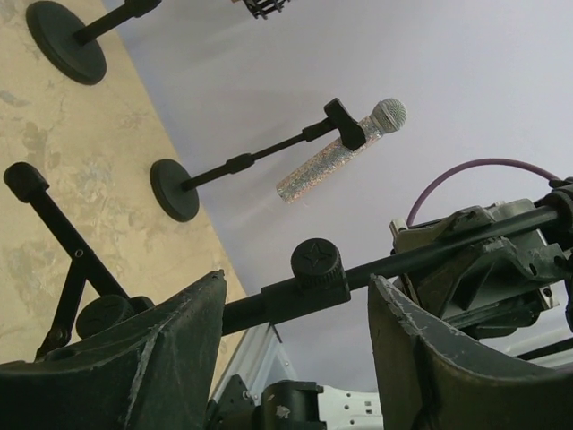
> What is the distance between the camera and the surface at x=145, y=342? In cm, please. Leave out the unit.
8.2
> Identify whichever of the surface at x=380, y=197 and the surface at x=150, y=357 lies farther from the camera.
surface at x=380, y=197
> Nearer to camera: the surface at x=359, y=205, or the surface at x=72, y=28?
surface at x=72, y=28
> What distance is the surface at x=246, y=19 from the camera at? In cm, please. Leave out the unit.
66.8
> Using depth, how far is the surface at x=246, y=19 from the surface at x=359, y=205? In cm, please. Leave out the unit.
38.1
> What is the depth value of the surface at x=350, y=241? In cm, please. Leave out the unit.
73.2
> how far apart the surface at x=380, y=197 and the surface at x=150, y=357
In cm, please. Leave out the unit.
65.7
